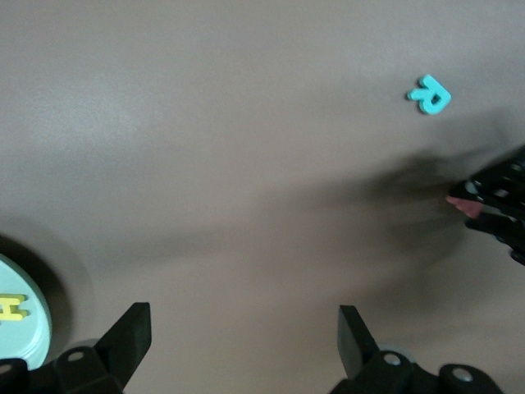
Question: Tool tip moves 80 millimetres along its heading. Still short of the mint green plate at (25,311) afterwards? Yes or no?
Answer: yes

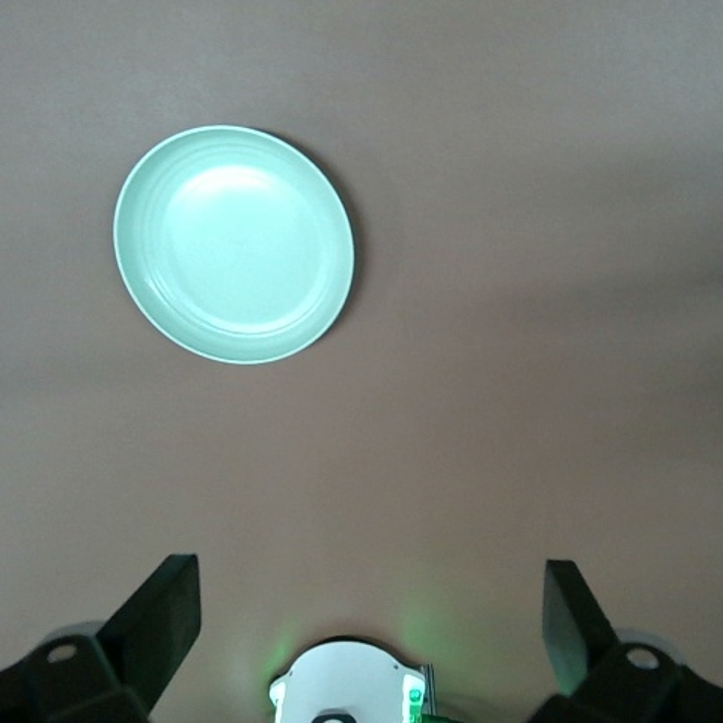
Question: Tool tip moves 560 millimetres along its heading. Still short of the mint green plate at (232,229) afterwards? Yes or no?
Answer: no

